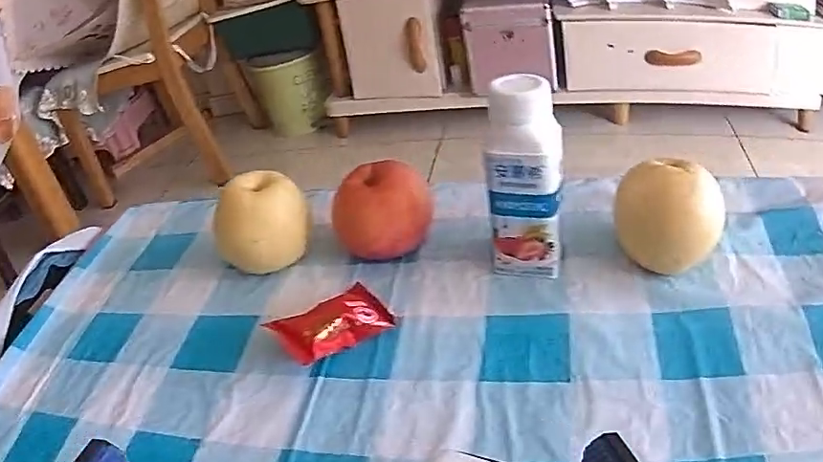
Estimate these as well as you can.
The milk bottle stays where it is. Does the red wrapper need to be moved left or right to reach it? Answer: Right.
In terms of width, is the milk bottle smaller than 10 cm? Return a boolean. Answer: True
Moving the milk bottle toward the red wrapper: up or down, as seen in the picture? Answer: Down.
